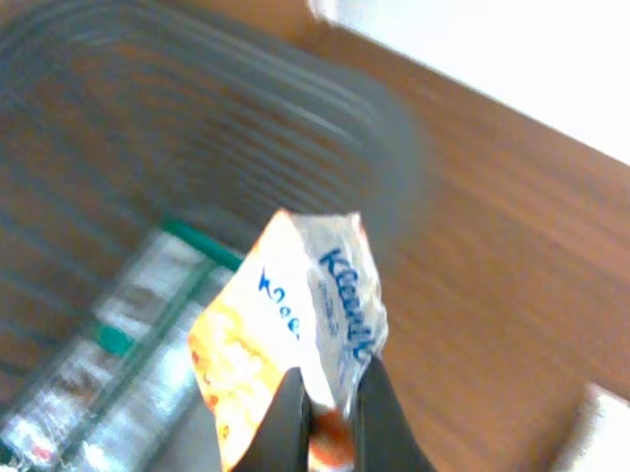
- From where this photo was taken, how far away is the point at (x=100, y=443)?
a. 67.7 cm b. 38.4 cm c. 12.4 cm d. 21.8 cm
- b.
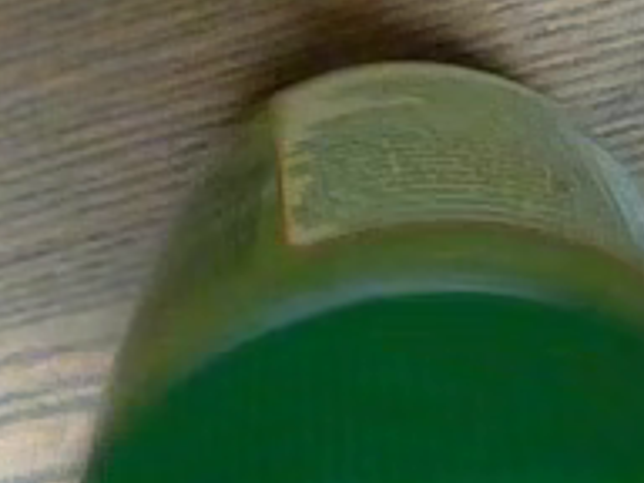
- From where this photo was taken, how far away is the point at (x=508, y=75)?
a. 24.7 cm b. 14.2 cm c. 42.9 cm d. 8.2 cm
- b.
